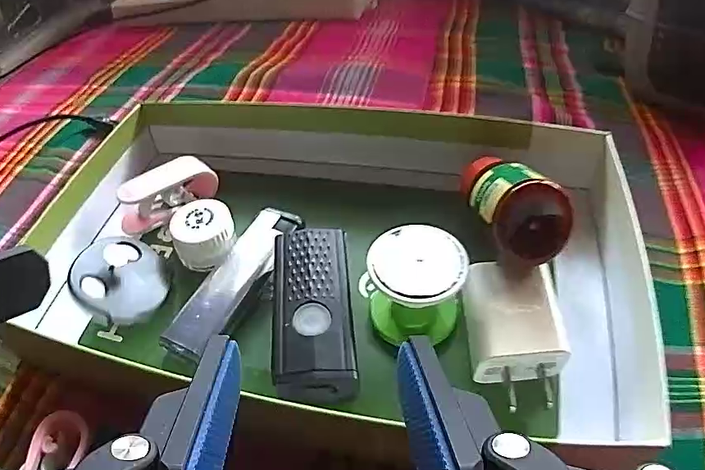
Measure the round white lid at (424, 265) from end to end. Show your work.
True size ≈ 3.4 cm
Opposite edges: (366, 265), (468, 265)
Size in the image = 468 − 366 = 102 px
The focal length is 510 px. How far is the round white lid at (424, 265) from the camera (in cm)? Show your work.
Depth = focal length × true size / size in the image = 510 × 3.4 / 102 = 17.0 cm
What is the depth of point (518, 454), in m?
0.074
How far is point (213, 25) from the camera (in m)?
0.430
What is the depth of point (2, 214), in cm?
26.0
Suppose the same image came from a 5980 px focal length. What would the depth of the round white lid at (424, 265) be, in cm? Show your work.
Depth = focal length × true size / size in the image = 5980 × 3.4 / 102 = 199.3 cm
